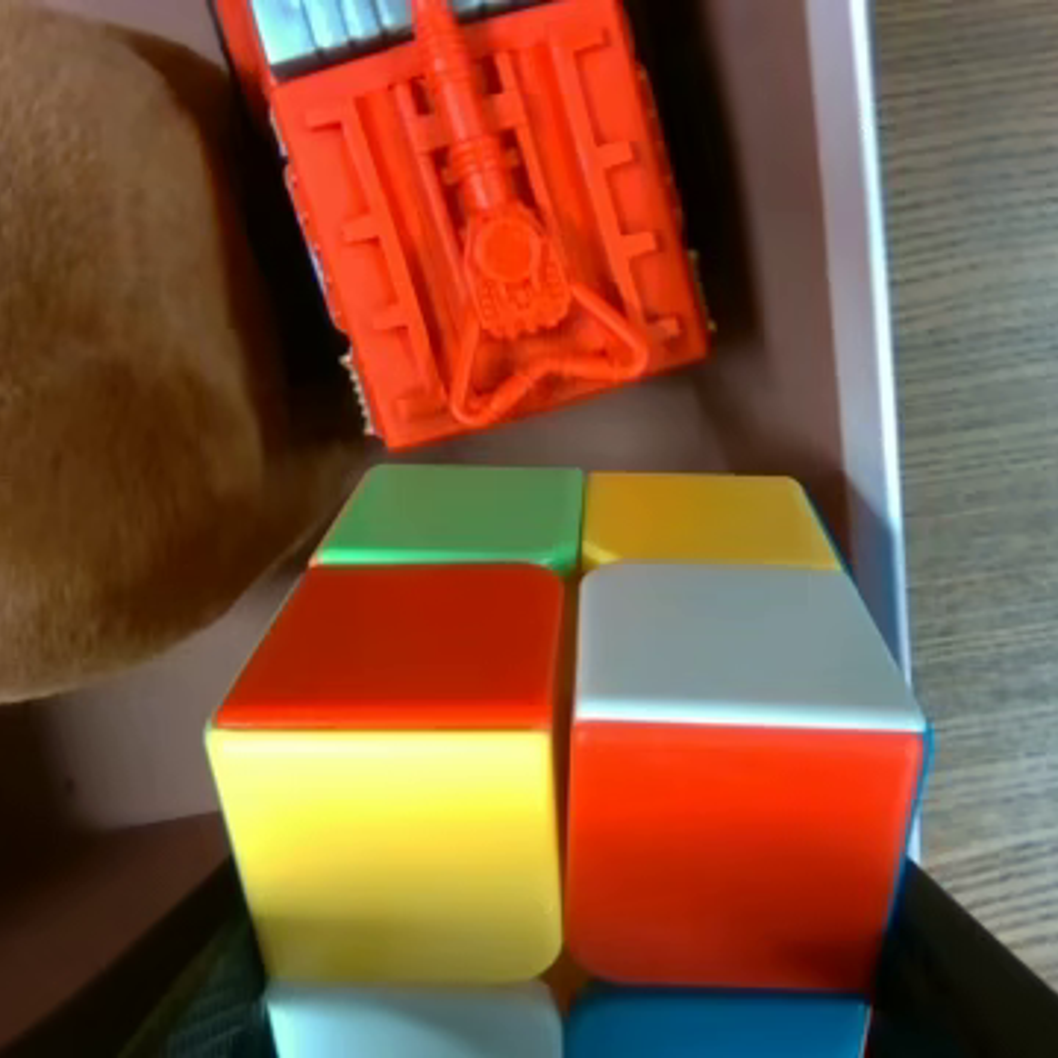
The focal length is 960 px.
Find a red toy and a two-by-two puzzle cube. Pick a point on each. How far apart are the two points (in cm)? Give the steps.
Red toy: at (480, 180), depth ≈ 11.3 cm
Two-by-two puzzle cube: at (571, 730), depth ≈ 7.1 cm
Offset across the image ≈ 5.7 cm
Depth offset = 11.3 - 7.1 = 4.2 cm
Distance = sqrt(offset across the image^2 + depth offset^2) = sqrt(5.7^2 + 4.2^2) = 7.1 cm
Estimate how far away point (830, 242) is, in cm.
10.0
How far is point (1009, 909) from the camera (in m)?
0.223
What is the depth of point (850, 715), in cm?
6.5
